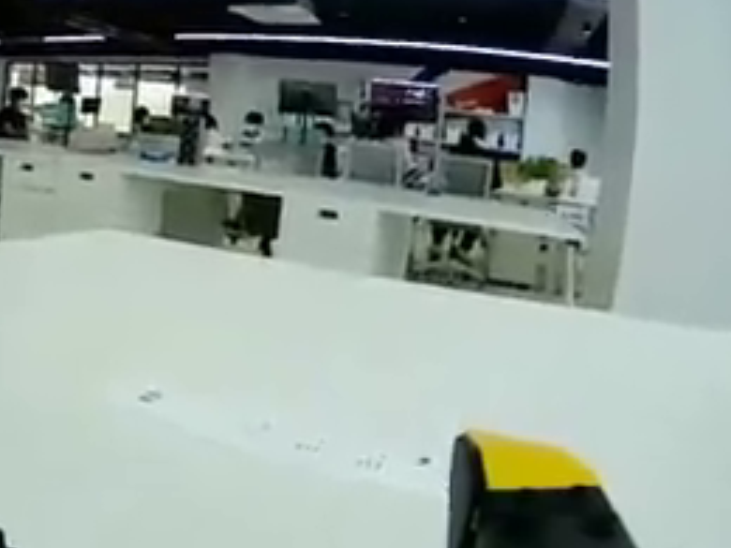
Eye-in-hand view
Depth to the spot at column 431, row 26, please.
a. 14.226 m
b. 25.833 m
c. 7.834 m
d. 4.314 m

d

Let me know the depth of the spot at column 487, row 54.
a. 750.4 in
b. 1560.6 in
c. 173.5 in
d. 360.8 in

c

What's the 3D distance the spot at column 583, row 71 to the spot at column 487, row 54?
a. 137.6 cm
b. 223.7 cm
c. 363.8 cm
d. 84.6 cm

d

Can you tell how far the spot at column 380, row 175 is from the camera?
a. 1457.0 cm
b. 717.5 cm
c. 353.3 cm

c

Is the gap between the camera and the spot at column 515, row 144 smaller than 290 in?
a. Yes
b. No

a

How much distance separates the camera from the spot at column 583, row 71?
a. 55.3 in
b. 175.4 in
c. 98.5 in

b

